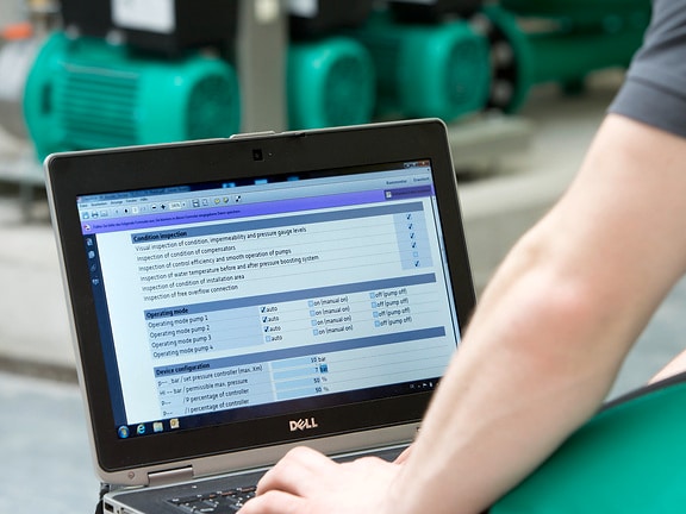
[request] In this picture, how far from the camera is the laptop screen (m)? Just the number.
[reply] 1.59
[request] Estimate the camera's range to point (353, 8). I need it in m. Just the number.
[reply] 3.37
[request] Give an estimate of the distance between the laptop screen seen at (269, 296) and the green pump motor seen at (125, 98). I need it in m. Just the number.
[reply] 1.59
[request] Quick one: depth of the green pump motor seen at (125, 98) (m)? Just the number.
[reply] 3.13
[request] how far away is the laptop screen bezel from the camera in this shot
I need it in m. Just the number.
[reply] 1.61
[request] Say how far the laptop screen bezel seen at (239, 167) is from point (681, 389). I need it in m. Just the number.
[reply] 0.45
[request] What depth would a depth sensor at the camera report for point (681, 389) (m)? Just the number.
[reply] 1.31
